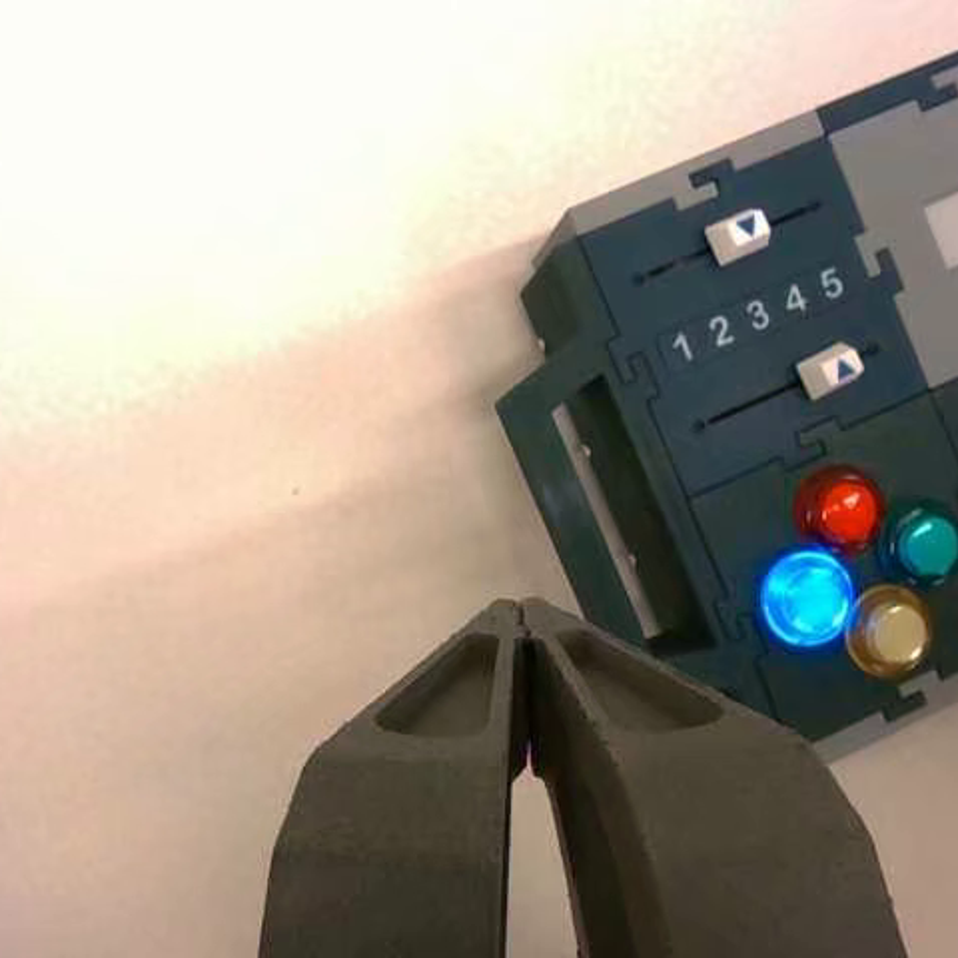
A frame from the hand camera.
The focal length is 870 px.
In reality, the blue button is 0.03 metres wide.
